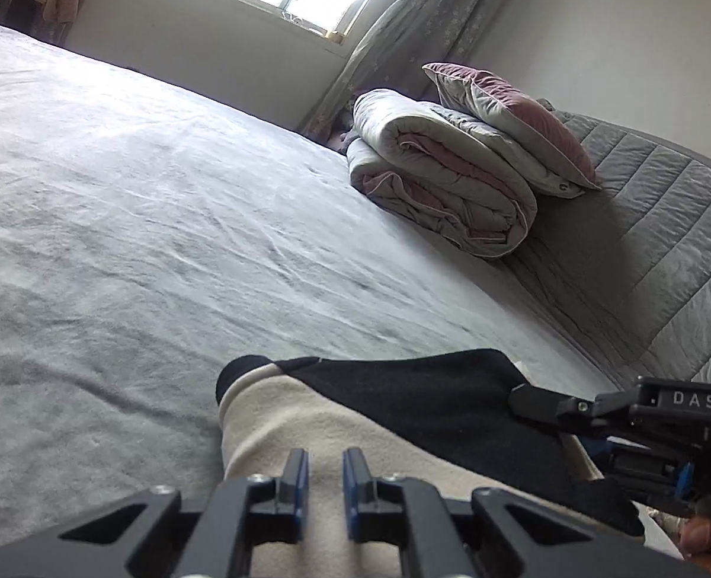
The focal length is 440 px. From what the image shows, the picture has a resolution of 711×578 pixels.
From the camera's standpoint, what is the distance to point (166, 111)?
87.8 cm

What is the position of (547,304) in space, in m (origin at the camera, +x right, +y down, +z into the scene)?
(0.504, 0.028, 1.088)

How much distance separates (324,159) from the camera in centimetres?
128.9

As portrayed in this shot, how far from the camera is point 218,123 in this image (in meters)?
1.022

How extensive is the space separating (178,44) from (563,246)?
221.1 centimetres

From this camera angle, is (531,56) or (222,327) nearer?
(222,327)

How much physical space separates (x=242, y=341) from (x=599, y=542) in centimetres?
29.1

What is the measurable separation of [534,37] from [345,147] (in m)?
1.232

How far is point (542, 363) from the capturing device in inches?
27.39

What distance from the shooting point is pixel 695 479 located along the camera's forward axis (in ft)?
0.536

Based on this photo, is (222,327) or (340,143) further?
(340,143)

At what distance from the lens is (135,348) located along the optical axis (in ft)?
0.815

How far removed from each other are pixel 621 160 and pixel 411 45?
5.094 ft

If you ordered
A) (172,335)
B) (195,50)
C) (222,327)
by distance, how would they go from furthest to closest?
(195,50)
(222,327)
(172,335)

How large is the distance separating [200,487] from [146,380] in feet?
0.250

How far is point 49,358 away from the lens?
201mm

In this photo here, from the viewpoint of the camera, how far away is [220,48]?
7.144 ft

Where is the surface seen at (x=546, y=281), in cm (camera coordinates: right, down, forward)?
(53.0, -3.4, 115.2)

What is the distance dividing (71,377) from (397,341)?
0.335m

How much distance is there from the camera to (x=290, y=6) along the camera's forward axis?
228.1cm

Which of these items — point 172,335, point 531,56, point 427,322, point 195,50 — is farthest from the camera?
point 195,50

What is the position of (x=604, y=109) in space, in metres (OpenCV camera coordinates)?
(0.929, -0.702, 1.373)

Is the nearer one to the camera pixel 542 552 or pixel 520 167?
pixel 542 552
